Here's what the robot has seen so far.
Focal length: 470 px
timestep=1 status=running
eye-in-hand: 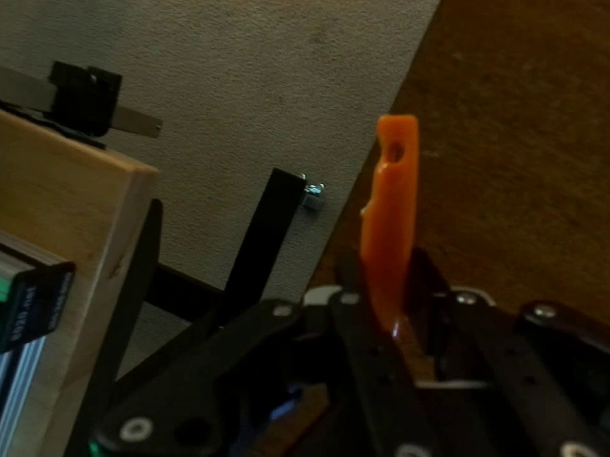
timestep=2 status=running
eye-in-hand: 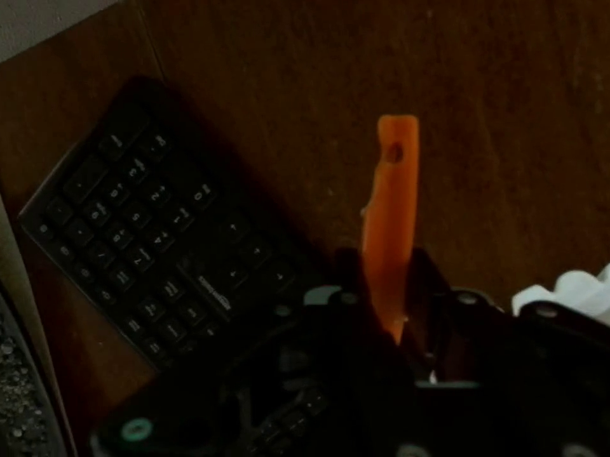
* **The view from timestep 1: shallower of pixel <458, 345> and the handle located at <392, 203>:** pixel <458, 345>
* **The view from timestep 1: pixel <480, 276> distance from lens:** 8.4 inches
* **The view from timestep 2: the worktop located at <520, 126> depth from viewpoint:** 9.2 inches
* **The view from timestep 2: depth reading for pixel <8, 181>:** 12.6 inches
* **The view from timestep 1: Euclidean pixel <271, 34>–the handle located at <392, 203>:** 34.7 inches
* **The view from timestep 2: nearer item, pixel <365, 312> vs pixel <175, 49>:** pixel <365, 312>
